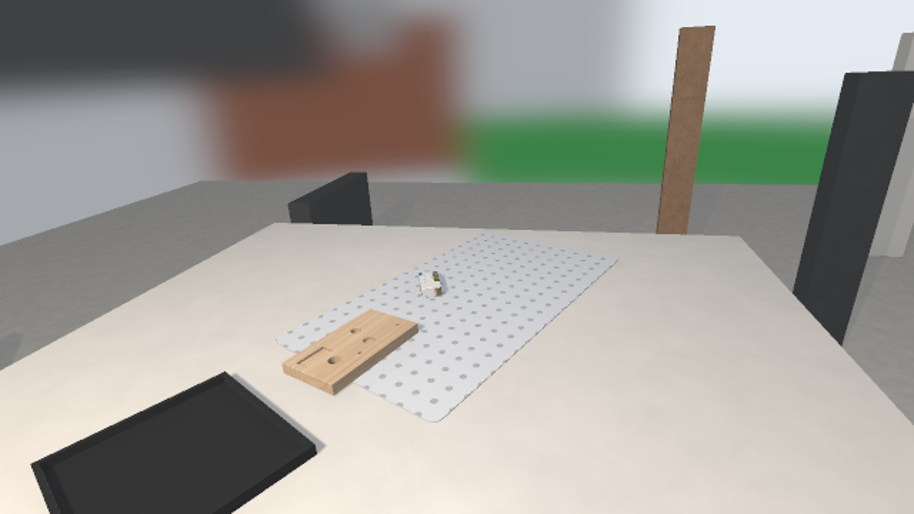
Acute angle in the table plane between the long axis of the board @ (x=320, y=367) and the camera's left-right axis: 57 deg
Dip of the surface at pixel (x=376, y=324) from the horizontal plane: 0 deg
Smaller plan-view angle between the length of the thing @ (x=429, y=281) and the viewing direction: 7 deg
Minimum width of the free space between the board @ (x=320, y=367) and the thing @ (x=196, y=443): 2.2 inches
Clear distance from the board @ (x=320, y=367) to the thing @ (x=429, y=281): 3.8 inches
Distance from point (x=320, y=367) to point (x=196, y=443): 6.4 inches
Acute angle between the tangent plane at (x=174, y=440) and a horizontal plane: 0 deg
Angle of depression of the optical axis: 22 deg
